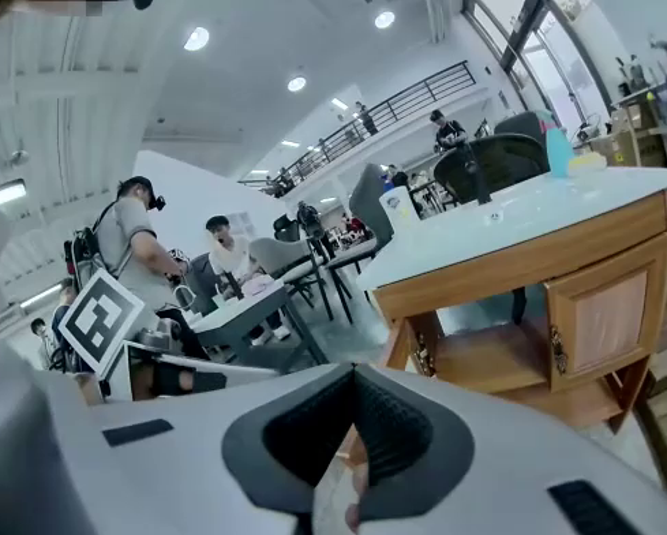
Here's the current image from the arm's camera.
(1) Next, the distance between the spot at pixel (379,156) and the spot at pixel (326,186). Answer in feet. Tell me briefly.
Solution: roughly 6.2 feet
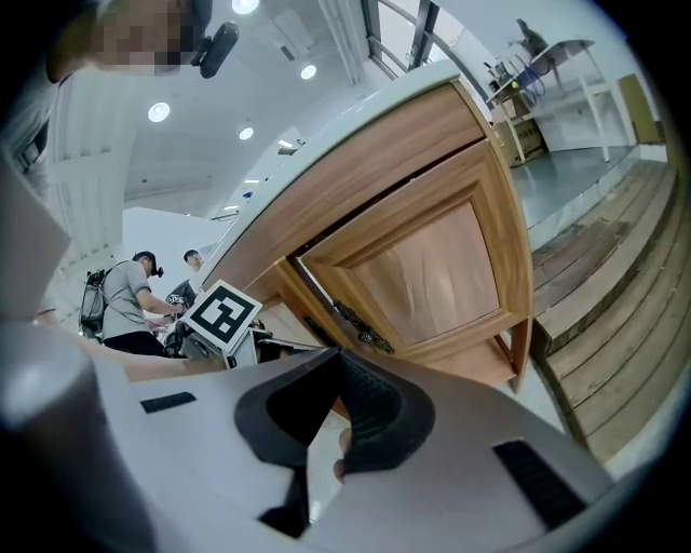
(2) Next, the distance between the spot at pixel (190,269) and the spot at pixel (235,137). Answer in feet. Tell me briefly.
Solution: roughly 17.3 feet
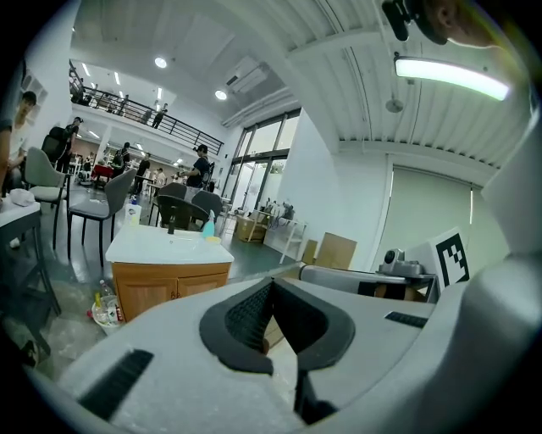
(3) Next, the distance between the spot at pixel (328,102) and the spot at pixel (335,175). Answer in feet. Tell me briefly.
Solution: roughly 4.6 feet
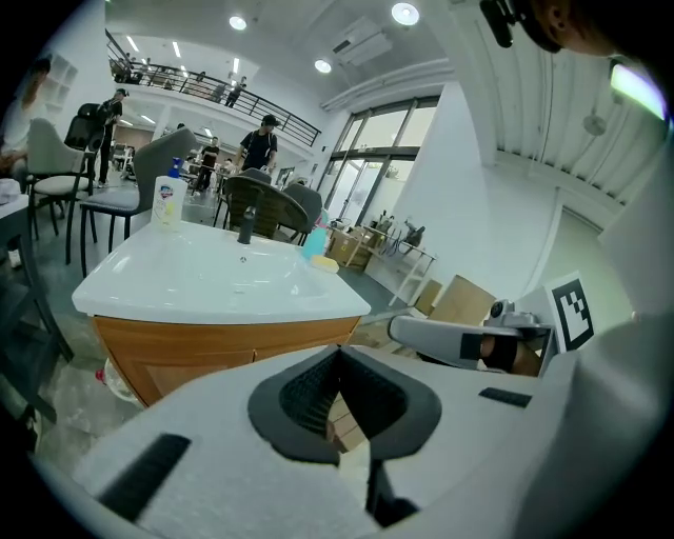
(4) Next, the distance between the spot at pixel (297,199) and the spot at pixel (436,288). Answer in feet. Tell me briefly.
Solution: roughly 7.0 feet
